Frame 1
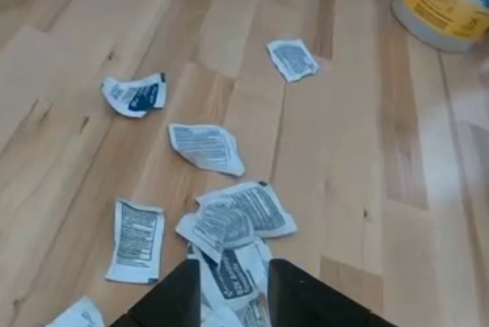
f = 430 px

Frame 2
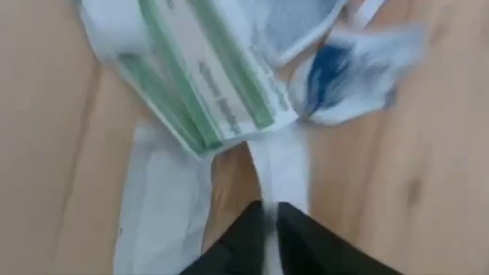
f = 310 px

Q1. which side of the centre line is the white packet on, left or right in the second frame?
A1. Right

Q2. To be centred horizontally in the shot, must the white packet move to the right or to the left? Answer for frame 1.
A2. Right

